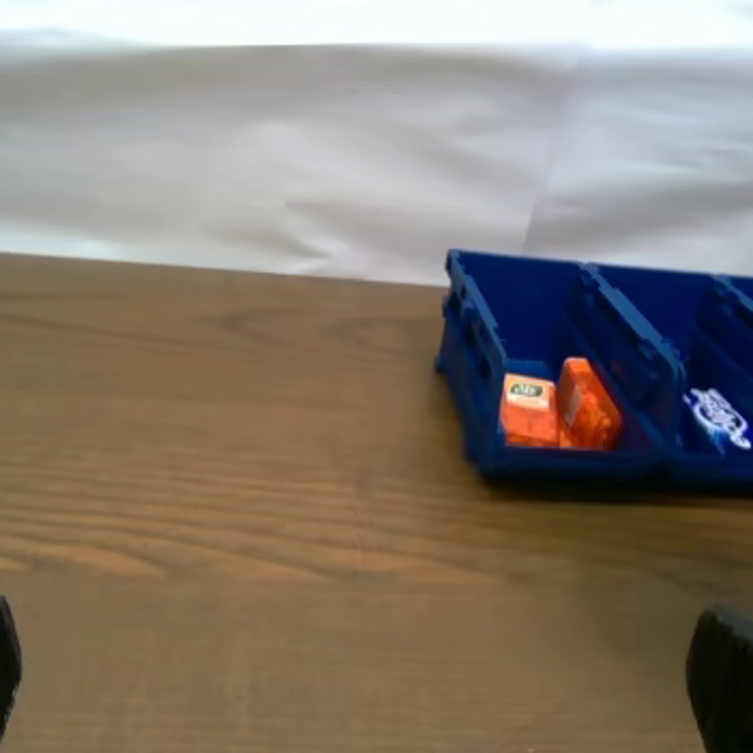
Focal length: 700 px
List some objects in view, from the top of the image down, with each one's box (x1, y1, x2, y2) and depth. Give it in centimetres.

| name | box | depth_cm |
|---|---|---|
| orange box | [558, 358, 622, 451] | 39.2 |
| orange box | [500, 373, 560, 446] | 40.2 |

